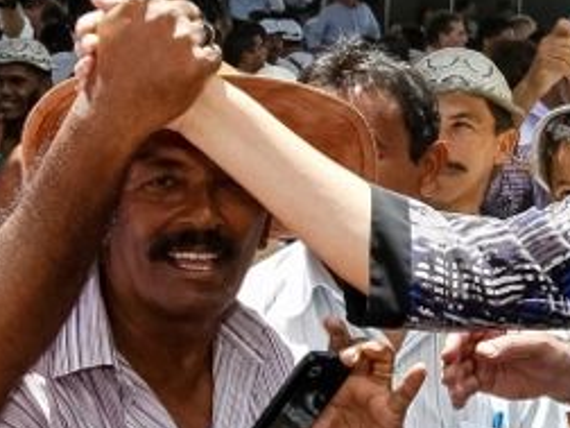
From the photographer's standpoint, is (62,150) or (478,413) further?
(478,413)

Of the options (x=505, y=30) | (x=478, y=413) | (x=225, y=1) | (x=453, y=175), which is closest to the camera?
(x=478, y=413)

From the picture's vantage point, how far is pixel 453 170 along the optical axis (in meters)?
4.92

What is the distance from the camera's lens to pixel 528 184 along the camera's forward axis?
6.14m

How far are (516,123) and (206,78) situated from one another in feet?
11.6

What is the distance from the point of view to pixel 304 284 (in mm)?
3198

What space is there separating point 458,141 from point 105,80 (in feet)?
10.1

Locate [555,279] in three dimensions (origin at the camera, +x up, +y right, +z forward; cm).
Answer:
(-9, 38, 218)

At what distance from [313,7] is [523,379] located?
46.4 ft

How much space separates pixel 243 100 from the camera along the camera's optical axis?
7.22ft

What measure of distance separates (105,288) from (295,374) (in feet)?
1.38

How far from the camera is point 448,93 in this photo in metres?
5.18

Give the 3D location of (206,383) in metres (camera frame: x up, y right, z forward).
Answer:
(-0.28, -0.13, 2.50)

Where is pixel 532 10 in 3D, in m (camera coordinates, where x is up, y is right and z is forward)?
(2.42, 2.93, 18.47)

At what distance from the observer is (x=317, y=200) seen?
2212mm

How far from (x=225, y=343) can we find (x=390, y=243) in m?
0.47

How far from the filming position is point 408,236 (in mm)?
2189

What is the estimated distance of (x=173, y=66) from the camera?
2.05 m

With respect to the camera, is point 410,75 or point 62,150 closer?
point 62,150

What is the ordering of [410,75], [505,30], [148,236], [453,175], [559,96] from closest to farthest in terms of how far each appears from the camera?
[148,236], [410,75], [453,175], [559,96], [505,30]

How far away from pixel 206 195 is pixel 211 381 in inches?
12.3

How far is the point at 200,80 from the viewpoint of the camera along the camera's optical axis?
208cm

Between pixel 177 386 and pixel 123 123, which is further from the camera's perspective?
pixel 177 386
